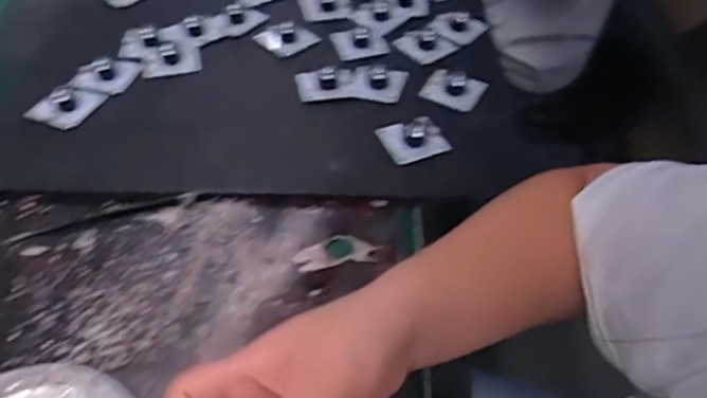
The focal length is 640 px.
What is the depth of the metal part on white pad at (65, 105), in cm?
53.1
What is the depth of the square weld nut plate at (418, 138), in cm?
51.1
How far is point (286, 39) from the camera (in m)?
0.59
